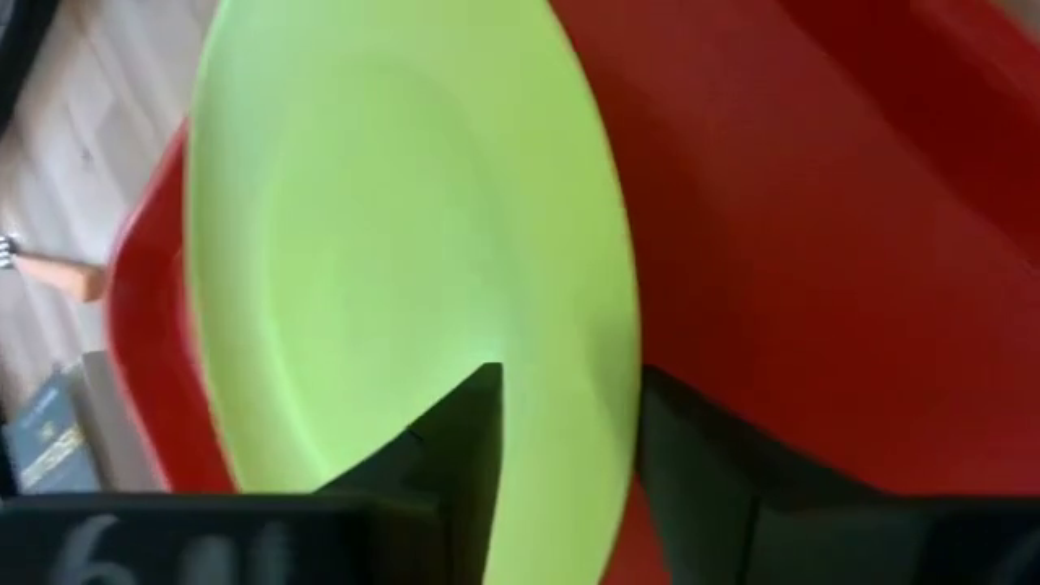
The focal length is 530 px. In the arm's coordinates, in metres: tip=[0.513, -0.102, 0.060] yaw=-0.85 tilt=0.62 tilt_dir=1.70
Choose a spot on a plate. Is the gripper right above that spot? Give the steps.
Plate: pixel (410, 254)
Where the gripper would land: (571, 388)
Gap right in the image ≈ -0.057 m
Gap up in the image ≈ 0.031 m
Image right, in the arm's axes = (cos(yaw), sin(yaw)) = (cos(-0.85), sin(-0.85)) = (0.660, -0.751)
Image up, in the arm's axes = (-sin(yaw), cos(yaw)) = (0.751, 0.660)
Move = gap right × image right + gap up × image up = -0.057 × (0.660, -0.751) + 0.031 × (0.751, 0.660) = (-0.014, 0.063) m
Target = tip + move = (0.513, -0.102) + (-0.014, 0.063) = (0.499, -0.039) m
Length of the move = √((-0.014)² + 0.063²) = 0.065 m
Lined up (within 0.02 m)? 0.065 ≥ 0.02, so no
